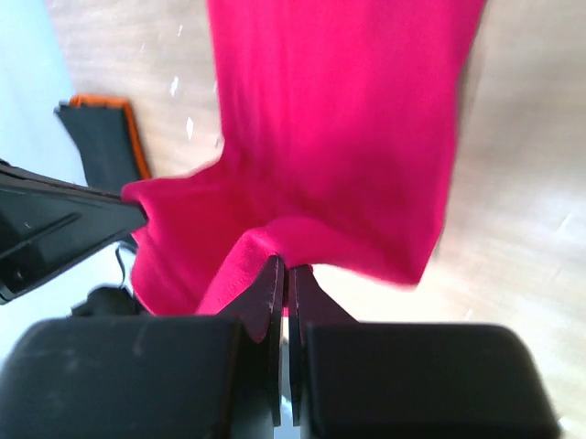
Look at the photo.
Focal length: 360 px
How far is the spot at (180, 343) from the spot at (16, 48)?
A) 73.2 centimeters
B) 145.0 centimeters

A

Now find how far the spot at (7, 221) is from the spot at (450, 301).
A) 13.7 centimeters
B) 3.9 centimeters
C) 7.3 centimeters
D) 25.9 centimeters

D

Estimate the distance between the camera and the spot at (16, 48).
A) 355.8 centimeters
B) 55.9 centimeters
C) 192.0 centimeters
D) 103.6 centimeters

B

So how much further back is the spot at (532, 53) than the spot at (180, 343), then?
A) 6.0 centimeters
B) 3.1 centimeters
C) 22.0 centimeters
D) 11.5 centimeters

D

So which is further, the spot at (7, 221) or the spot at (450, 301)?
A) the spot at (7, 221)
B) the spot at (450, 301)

B

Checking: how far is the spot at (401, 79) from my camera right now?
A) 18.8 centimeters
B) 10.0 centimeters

A

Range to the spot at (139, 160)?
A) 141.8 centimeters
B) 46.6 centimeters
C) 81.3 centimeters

B

